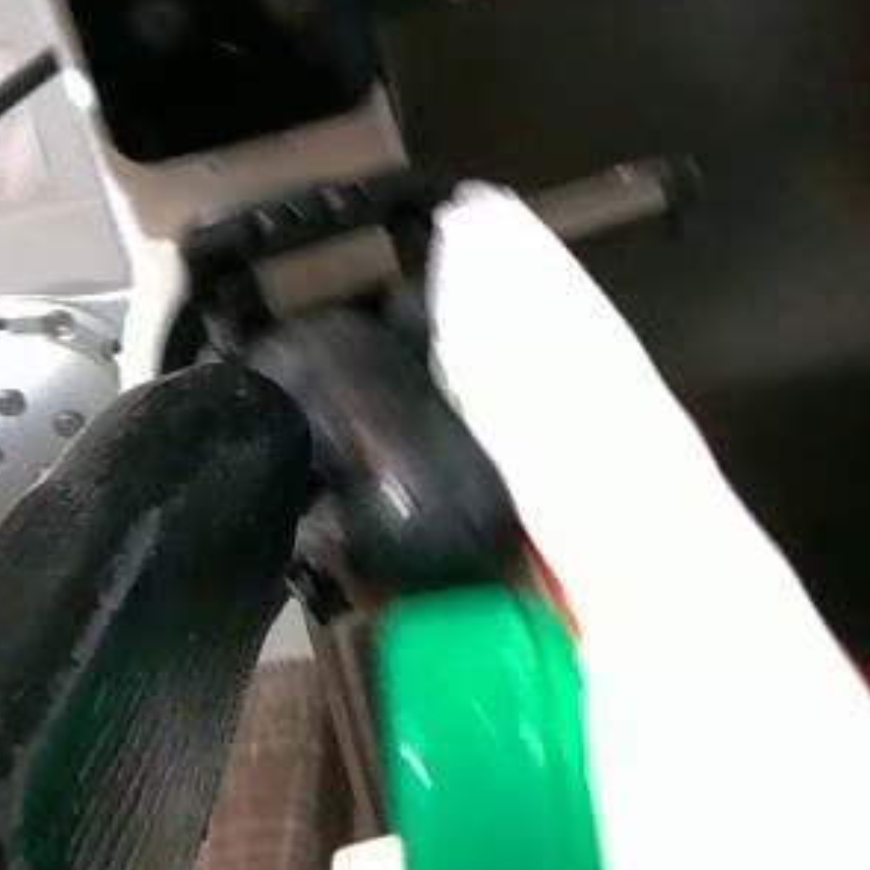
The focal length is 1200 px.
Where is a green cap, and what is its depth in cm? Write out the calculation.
Pixel: (482, 682)
Edge pixels: (394, 820), (590, 795)
Span in pixels = sqrt((590 - 394)^2 + (820 - 795)^2) = 198 px
Physical span: about 1.5 cm
Distance = focal length * physical span / span in pixels = 1200 * 1.5 / 198 = 9.1 cm
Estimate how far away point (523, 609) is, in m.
0.102
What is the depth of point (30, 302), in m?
0.250
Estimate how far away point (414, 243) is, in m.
0.176
